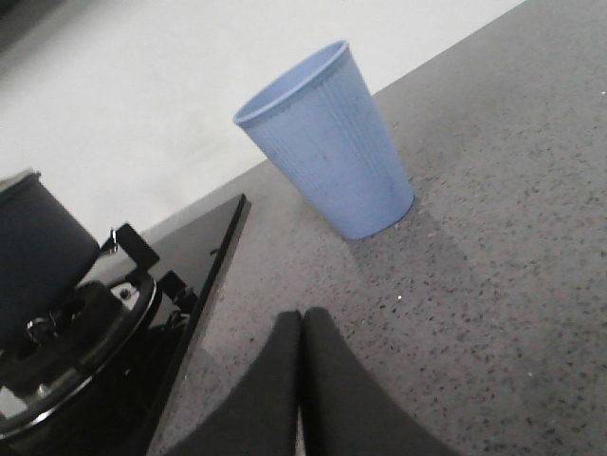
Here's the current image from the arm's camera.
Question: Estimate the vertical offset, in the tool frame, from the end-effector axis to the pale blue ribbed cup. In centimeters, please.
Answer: 3.1 cm up.

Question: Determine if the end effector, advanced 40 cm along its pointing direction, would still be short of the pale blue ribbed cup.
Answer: No.

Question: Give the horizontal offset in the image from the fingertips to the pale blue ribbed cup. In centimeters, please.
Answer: 0.4 cm to the right.

